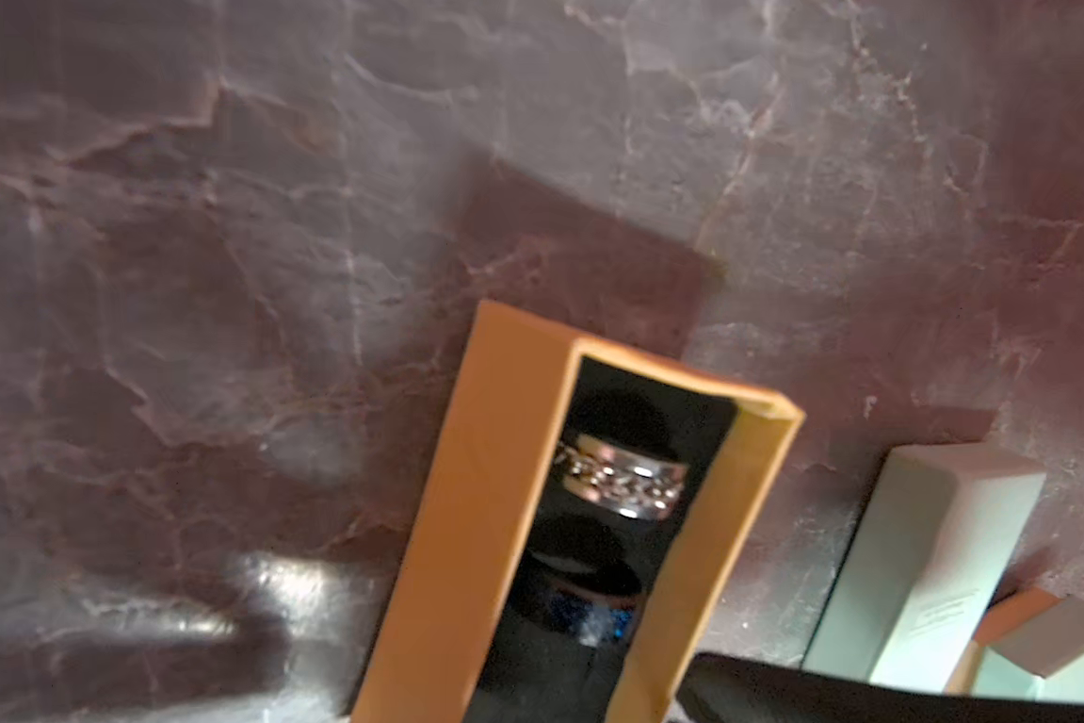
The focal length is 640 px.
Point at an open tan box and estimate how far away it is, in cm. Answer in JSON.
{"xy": [464, 554], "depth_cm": 9.2}
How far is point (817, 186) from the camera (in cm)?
11.9
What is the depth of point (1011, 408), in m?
0.186
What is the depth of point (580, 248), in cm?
10.1
